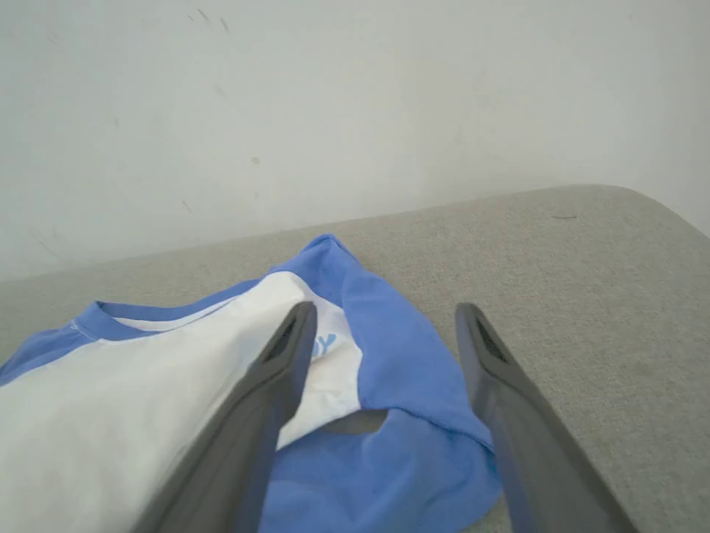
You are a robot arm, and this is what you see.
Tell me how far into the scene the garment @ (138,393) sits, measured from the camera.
0.183 metres

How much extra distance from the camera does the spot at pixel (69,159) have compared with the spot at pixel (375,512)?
0.355 metres

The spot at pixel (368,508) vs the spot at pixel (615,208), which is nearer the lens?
the spot at pixel (368,508)

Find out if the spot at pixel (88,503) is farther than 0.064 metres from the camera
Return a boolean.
true

